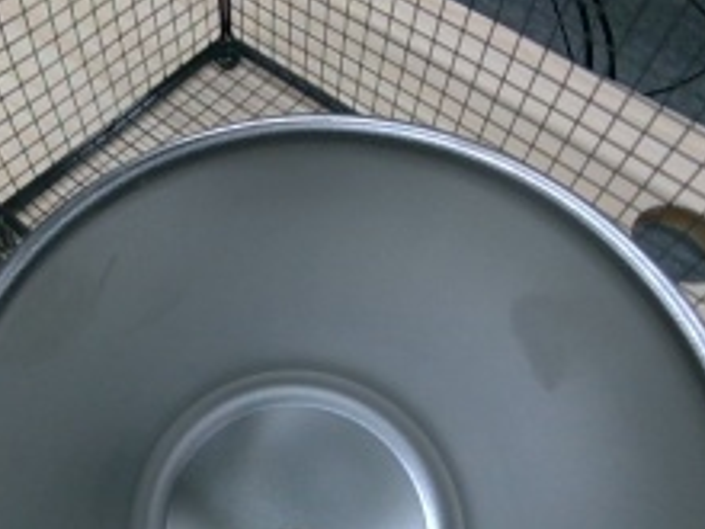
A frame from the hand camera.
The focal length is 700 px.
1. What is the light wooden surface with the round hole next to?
It is next to the black wire grid, which runs in front of it.
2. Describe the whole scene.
A large, round grey metal object with a shiny rim and a raised ring at its centre fills most of the view. Behind it is a black wire grid that meets at a corner, with pale wood visible through it. Some dark cables show at the top right.
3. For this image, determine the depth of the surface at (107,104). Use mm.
404
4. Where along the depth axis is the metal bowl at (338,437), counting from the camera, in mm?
94
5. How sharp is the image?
Somewhat soft and low in detail.
